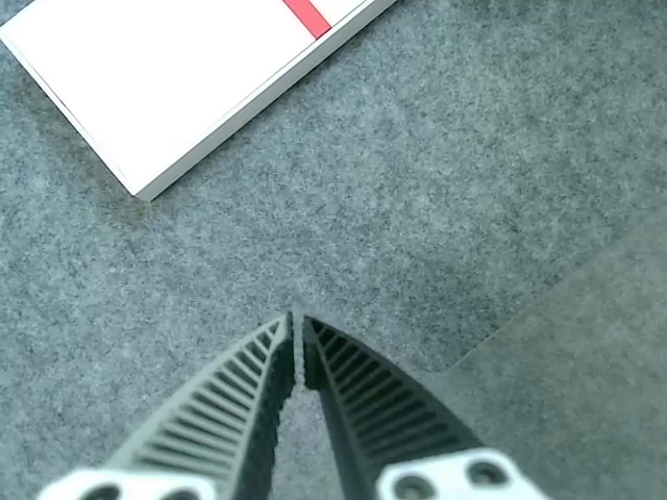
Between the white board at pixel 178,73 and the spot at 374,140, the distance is 9.8 centimetres.
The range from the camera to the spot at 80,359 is 23.3 centimetres.
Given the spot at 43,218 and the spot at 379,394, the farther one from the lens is the spot at 43,218.
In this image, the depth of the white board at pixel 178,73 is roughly 22.1 centimetres.
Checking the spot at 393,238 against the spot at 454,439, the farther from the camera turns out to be the spot at 393,238.
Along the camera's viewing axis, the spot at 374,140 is 23.7 centimetres out.
